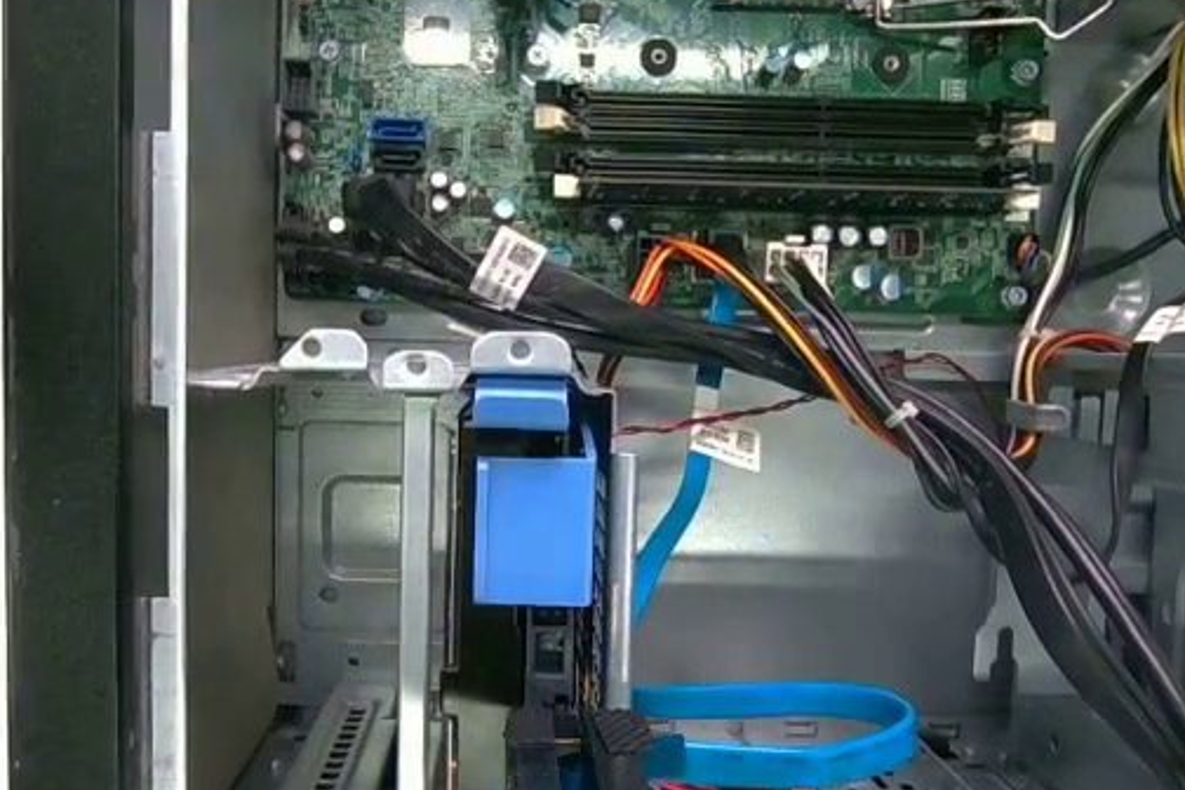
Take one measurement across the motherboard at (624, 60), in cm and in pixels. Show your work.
Actual size: about 24.4 cm
Edges: (286, 53), (1043, 69)
Size in the image = sqrt((1043 - 286)^2 + (69 - 53)^2) = 757 px
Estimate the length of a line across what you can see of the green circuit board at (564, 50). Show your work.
Actual size: about 24.4 cm
Edges: (286, 39), (1042, 70)
Size in the image = sqrt((1042 - 286)^2 + (70 - 39)^2) = 757 px
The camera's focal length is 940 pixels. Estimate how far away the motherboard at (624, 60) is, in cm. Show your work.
Distance = focal length * actual size / size in the image = 940 * 24.4 / 757 = 30.3 cm
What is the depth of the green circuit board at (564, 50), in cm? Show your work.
Distance = focal length * actual size / size in the image = 940 * 24.4 / 757 = 30.3 cm
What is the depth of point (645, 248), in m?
0.284
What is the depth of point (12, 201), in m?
0.145
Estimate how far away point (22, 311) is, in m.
0.146
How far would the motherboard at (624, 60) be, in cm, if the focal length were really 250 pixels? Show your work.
Distance = focal length * actual size / size in the image = 250 * 24.4 / 757 = 8.1 cm
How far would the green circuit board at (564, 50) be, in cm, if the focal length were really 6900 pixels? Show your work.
Distance = focal length * actual size / size in the image = 6900 * 24.4 / 757 = 222.4 cm
